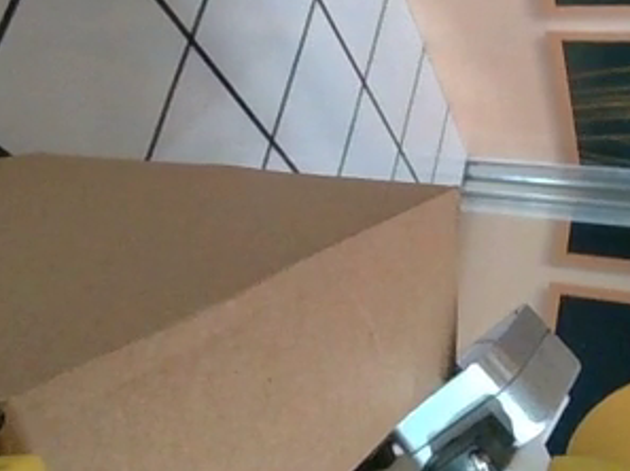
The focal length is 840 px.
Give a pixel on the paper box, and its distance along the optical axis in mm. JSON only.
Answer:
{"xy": [196, 353], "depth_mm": 125}

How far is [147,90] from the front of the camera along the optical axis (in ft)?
1.17

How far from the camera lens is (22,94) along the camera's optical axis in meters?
0.29

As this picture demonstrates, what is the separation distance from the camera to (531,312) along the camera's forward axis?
0.784 feet

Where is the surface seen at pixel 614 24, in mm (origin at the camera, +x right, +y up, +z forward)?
(219, 155, 617)

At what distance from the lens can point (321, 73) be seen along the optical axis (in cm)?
51.9

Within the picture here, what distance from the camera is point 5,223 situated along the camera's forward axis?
185 millimetres

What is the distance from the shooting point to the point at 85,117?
322 mm

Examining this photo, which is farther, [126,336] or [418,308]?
[418,308]

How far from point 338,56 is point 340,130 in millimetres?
50

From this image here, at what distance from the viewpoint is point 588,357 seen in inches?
31.48

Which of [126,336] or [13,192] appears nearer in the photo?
[126,336]

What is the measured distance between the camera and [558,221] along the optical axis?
0.85 m

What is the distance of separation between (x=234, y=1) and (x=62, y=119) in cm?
13.8

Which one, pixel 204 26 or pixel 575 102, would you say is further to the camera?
pixel 575 102

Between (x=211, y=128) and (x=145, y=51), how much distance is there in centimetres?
6.6

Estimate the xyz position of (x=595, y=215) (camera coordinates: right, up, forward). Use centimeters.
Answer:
(27.4, 2.1, 83.7)

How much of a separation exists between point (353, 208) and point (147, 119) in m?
0.19
